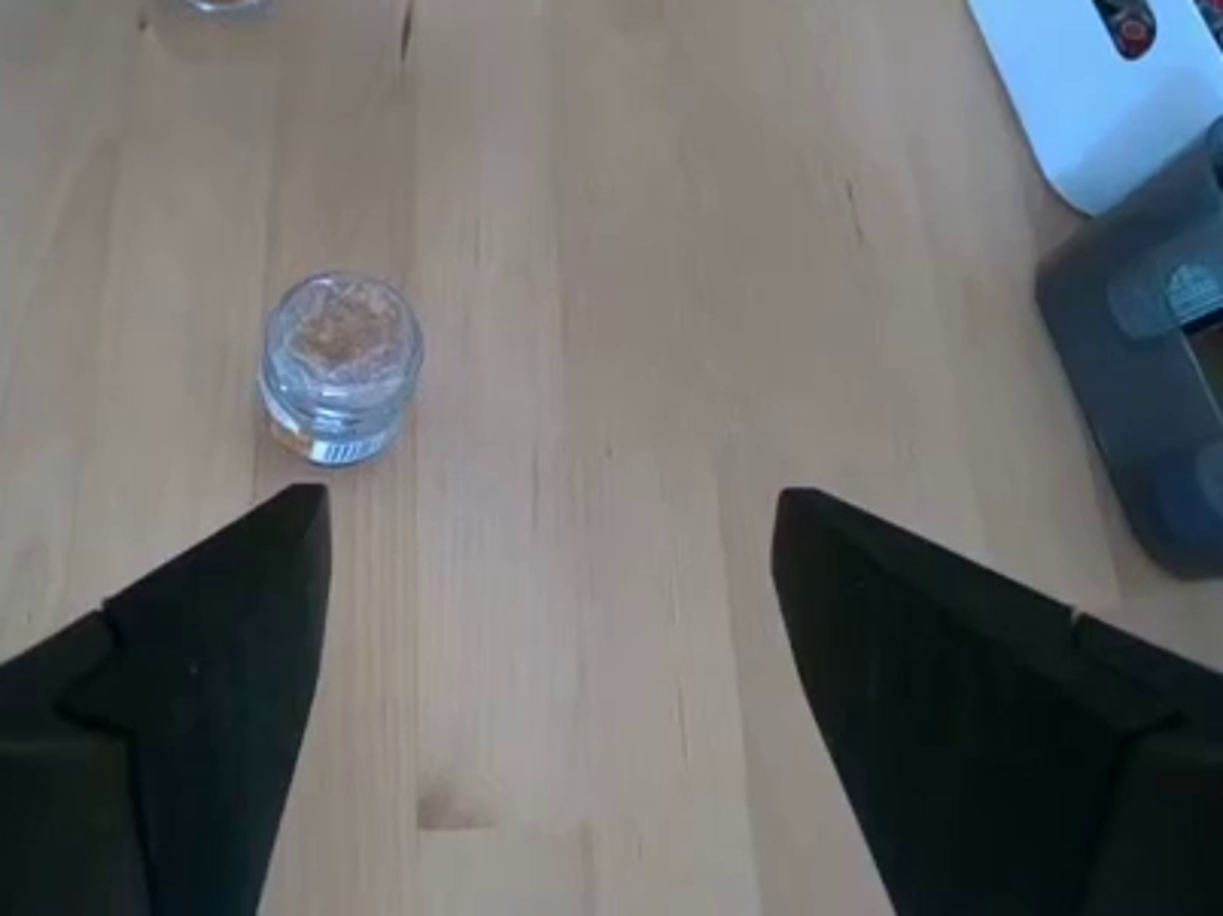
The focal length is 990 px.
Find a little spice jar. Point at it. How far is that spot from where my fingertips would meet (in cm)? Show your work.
Where the fingertips would meet: pixel (564, 531), depth ≈ 10.9 cm
Little spice jar: pixel (342, 327), depth ≈ 24.2 cm
Ahead = object depth - fingertip depth = 24.2 - 10.9 = 13.3 cm
Right of the fingertips ≈ -4.1 cm
Down from the fingertips ≈ -2.7 cm
Total distance = sqrt(ahead^2 + right^2 + down^2) = sqrt(13.3^2 + (-4.1)^2 + (-2.7)^2) = 14.2 cm
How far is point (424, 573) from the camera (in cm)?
28.1
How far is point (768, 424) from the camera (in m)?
0.320
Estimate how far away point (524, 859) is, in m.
0.260
